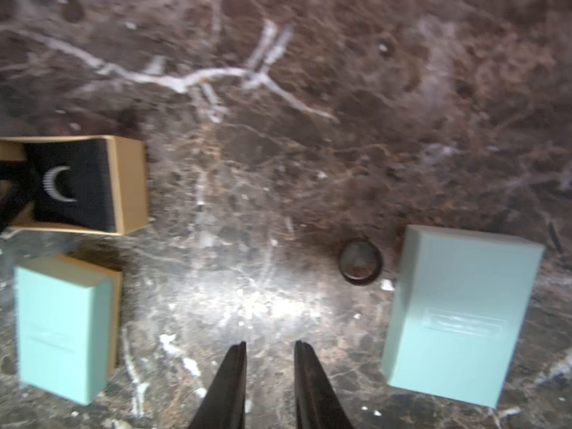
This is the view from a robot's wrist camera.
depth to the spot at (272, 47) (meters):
0.13
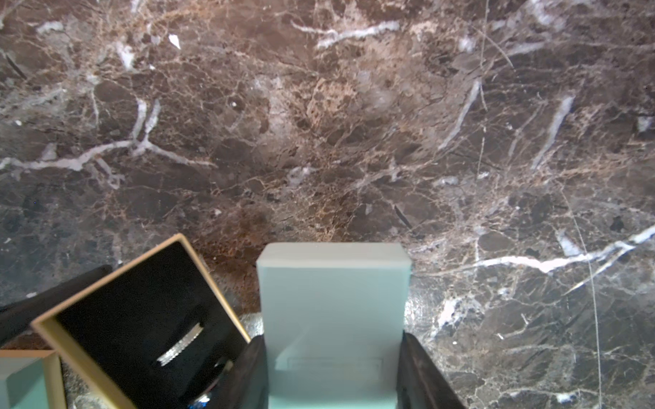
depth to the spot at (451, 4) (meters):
0.14
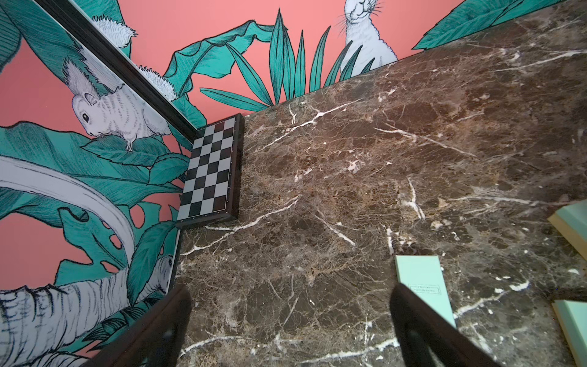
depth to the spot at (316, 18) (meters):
0.45
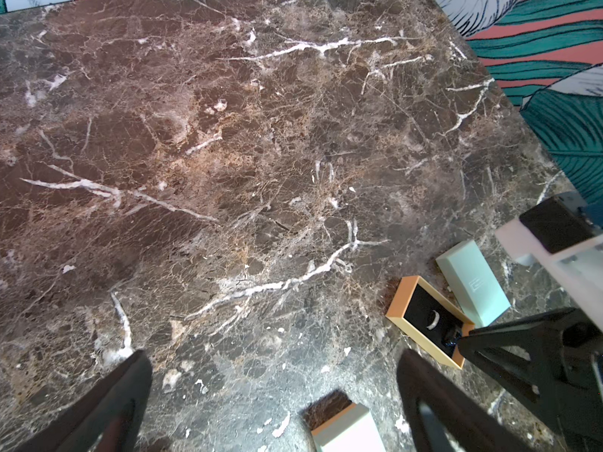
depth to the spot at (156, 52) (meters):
0.27
